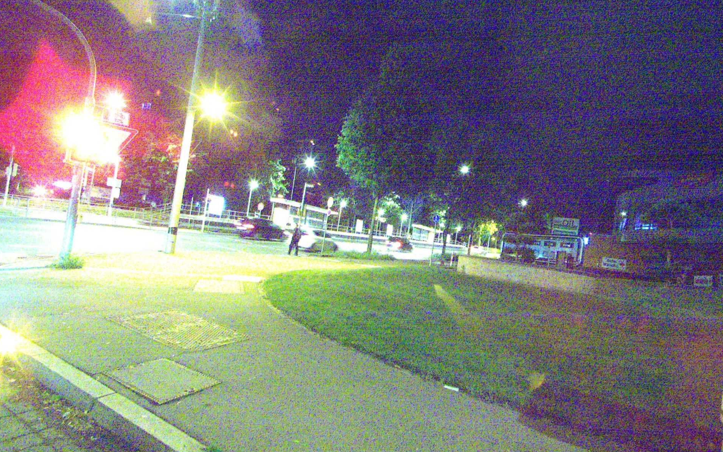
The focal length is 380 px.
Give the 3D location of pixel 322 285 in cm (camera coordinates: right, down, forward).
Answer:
(-84, 123, 804)

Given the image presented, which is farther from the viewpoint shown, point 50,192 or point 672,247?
point 50,192

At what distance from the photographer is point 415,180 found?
26.7m

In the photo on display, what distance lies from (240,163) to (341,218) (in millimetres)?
24936

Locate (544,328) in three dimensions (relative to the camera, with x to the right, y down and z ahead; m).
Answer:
(2.59, 1.41, 5.28)

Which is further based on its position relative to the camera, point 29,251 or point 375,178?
point 375,178

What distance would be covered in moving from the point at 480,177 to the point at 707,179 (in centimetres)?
2507

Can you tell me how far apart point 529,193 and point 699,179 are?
21.6m

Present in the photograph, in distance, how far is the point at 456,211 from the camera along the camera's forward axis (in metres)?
34.7

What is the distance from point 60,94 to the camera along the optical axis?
42.9m

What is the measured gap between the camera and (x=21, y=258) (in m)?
9.30

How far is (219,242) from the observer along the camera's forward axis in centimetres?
2225

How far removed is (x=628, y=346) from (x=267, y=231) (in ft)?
86.0

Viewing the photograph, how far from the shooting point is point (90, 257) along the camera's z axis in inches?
421

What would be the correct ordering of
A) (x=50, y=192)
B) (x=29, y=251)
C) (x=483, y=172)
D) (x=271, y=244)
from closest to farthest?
(x=29, y=251), (x=271, y=244), (x=483, y=172), (x=50, y=192)

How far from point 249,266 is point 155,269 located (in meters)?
2.94

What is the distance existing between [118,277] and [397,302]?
227 inches

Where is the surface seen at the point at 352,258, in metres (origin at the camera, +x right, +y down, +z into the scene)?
(-0.51, 1.86, 21.86)

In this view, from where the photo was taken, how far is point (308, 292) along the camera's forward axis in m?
7.39

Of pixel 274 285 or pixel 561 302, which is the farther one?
pixel 274 285

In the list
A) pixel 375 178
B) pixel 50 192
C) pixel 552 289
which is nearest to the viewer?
pixel 552 289

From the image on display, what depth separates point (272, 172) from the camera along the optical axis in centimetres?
5598

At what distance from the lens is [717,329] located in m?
5.75
